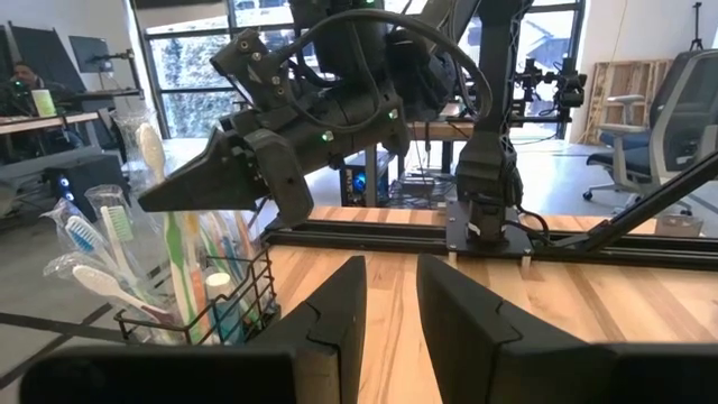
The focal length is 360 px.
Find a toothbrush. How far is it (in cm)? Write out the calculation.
Pixel: (93, 278)
Endpoints: (73, 270), (172, 316)
Apparent size = √((172 - 73)² + (316 - 270)²) = 109 px
True size ≈ 7.8 cm
Distance = focal length · true size / apparent size = 360 · 7.8 / 109 = 25.8 cm
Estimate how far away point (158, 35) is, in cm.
469.2
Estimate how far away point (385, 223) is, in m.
0.660
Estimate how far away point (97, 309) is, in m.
1.933
